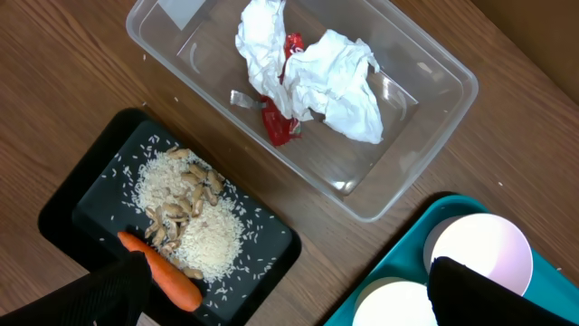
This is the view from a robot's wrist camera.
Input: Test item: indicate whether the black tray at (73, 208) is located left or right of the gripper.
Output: Left.
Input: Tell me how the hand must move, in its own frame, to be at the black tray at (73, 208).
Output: Left: 0.277m, down: 0.143m, forward: 0.237m.
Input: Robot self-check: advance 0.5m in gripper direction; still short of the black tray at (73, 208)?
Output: No.
